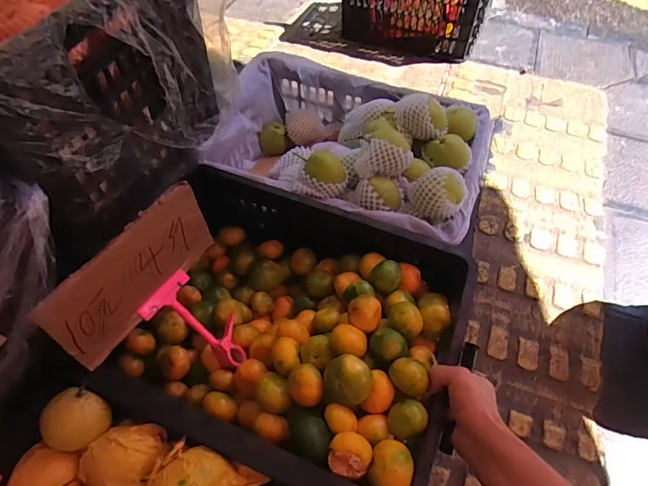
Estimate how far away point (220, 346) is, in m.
0.59
